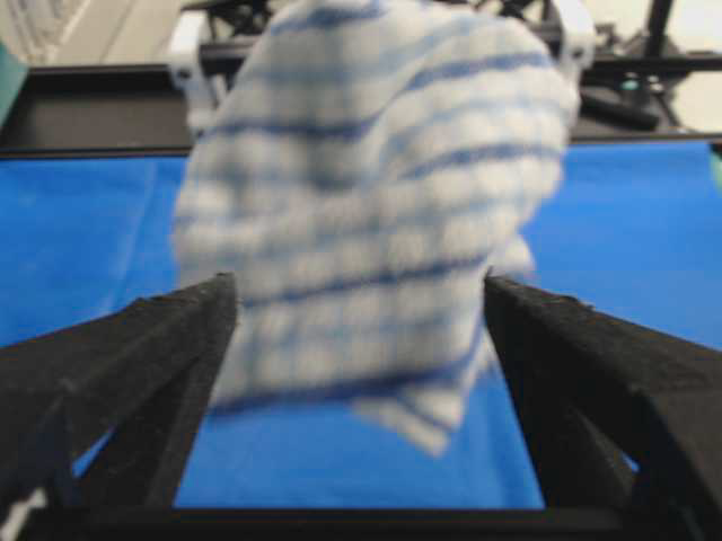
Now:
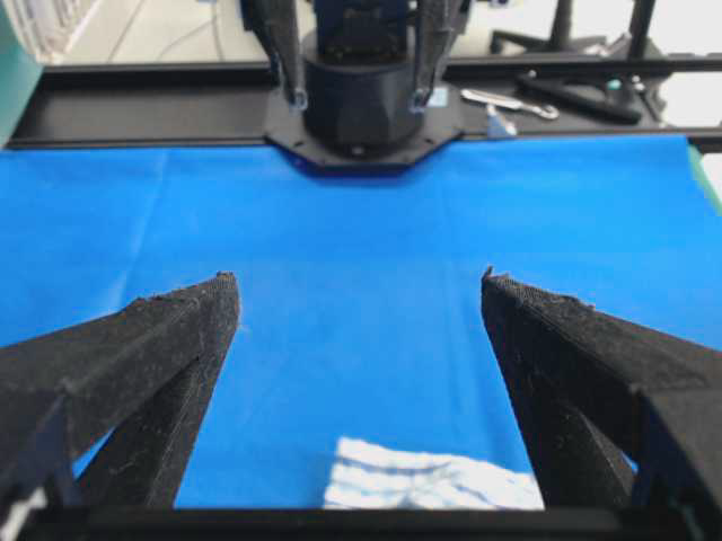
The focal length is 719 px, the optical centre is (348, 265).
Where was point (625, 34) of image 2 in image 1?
[642, 32]
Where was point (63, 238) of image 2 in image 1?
[46, 258]
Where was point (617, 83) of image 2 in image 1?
[633, 84]
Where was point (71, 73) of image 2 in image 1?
[58, 75]
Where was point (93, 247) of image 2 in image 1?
[77, 268]
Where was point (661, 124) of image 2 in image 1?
[681, 129]
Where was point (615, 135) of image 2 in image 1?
[632, 142]
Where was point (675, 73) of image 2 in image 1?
[694, 73]
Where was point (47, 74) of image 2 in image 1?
[32, 77]
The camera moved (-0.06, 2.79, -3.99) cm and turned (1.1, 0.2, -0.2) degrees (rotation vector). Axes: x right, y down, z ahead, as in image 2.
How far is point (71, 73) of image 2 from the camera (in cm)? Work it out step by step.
In image 1: (58, 75)
Lens distortion: small
With the camera's turn undone = (58, 75) rotated by (-1.1, -0.2, 0.2) degrees = (57, 88)
Disparity in y = 88 - 73 = 15 px
Pixels from centre = 88 - 265 = -177 px
Depth = (focal length · move down - pixels from centre · move ahead) / disparity = (719 · 2.79 - (-177) · (-3.99)) / 15 = (2006.01 - 706.23) / 15 = 1299.78 / 15 = 86.7 cm
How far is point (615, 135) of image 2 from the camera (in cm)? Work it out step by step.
In image 1: (632, 142)
Lens distortion: small
With the camera's turn undone = (632, 142) rotated by (-1.1, -0.2, 0.2) degrees = (629, 157)
Disparity in y = 157 - 135 = 22 px
Pixels from centre = 157 - 265 = -108 px
Depth = (focal length · move down - pixels from centre · move ahead) / disparity = (719 · 2.79 - (-108) · (-3.99)) / 22 = (2006.01 - 430.92) / 22 = 1575.09 / 22 = 71.6 cm
